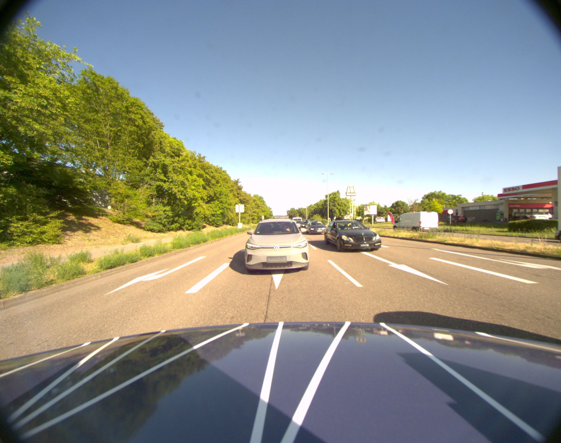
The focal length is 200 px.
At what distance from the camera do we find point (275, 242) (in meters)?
5.76

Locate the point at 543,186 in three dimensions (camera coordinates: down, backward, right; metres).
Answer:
(-4.93, -26.21, 34.80)

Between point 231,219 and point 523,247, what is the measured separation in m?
39.0

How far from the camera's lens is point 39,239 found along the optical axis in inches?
353

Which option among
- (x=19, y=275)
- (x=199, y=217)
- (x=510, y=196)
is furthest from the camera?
(x=510, y=196)

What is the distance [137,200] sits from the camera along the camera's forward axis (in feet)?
60.5

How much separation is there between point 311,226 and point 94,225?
17484 millimetres

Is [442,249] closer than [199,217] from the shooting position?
Yes

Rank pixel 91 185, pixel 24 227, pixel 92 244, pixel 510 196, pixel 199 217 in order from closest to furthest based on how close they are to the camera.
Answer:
pixel 24 227, pixel 92 244, pixel 91 185, pixel 199 217, pixel 510 196

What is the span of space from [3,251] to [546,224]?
3908cm

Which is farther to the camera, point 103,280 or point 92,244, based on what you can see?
point 92,244

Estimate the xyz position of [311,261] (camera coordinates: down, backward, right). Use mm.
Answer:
(1514, -7887, 1220)

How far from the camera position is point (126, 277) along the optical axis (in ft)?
21.2

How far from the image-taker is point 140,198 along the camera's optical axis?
18.8m

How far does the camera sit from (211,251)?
37.6 feet

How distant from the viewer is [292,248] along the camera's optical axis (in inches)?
214

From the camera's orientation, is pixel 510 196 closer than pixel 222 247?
No

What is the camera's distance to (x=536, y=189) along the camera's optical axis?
2687cm

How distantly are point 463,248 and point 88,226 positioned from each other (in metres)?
21.7

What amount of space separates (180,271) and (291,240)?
4.24 meters

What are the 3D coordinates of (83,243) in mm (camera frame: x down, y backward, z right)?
(1050, -10711, -10781)

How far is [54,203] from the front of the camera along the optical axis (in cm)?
1244

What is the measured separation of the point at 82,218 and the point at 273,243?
15.5 meters
